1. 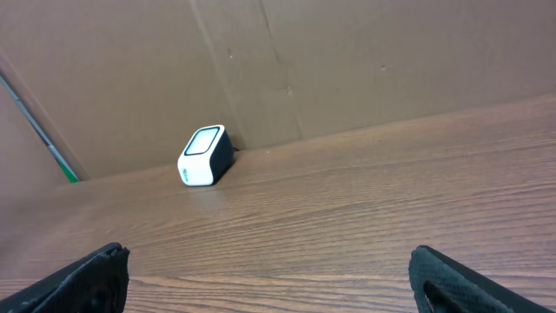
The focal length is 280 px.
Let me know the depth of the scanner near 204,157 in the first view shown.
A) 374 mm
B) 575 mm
B) 575 mm
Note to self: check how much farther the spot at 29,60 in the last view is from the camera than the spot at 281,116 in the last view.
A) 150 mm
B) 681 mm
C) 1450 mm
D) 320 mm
A) 150 mm
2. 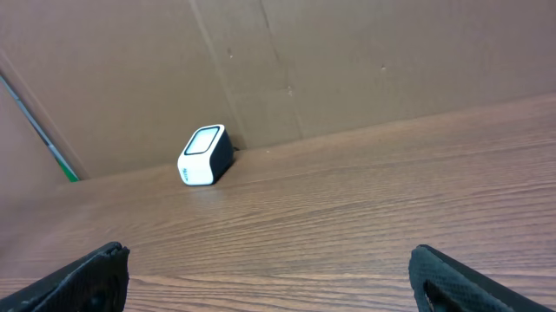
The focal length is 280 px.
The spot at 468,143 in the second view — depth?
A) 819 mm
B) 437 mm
B) 437 mm
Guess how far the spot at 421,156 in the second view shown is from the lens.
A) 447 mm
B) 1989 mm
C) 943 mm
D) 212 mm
A) 447 mm
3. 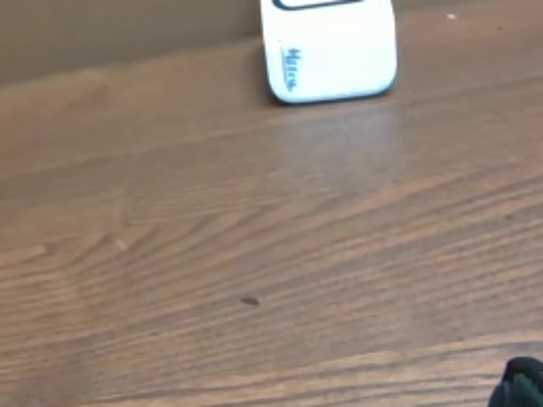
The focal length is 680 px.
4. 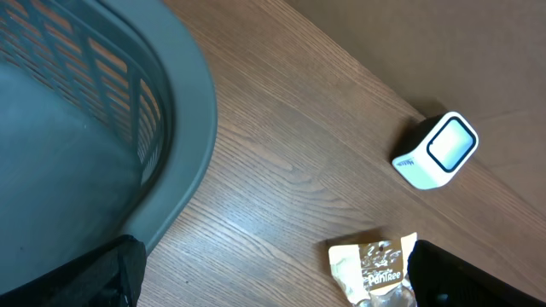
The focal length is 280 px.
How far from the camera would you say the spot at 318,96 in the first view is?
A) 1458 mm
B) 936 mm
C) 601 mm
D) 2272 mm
C) 601 mm
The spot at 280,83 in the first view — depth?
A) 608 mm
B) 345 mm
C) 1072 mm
A) 608 mm
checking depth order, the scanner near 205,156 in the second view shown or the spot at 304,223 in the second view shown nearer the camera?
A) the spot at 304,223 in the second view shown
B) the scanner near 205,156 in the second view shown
A) the spot at 304,223 in the second view shown
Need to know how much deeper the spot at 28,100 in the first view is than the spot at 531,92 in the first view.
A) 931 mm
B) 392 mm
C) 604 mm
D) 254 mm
B) 392 mm
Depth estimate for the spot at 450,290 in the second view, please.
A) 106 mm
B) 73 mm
B) 73 mm
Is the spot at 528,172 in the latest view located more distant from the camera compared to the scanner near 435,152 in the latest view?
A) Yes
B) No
A) Yes
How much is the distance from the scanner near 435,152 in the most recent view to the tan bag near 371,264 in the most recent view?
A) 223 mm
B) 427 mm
A) 223 mm
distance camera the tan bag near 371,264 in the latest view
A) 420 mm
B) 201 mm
A) 420 mm
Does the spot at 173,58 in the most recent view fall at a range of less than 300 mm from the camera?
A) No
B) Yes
B) Yes
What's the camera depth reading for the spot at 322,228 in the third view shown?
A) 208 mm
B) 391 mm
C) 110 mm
B) 391 mm
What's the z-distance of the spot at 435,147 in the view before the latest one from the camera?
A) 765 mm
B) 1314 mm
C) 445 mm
C) 445 mm
